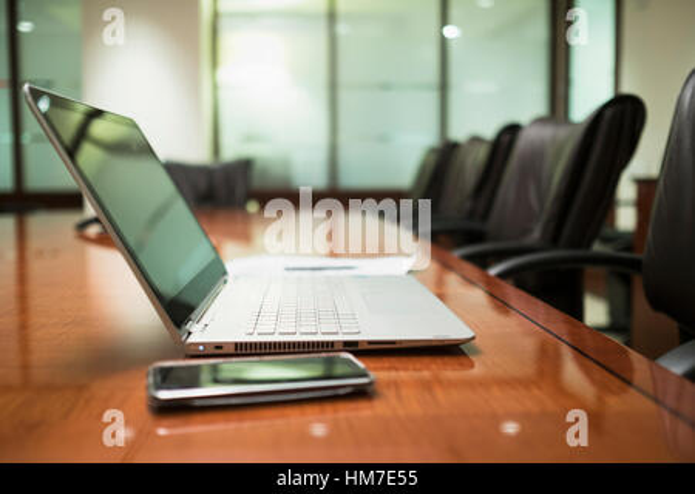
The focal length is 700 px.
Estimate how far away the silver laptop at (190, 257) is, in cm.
60.4
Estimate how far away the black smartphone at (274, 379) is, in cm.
44.7
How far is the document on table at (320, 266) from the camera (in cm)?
101.2
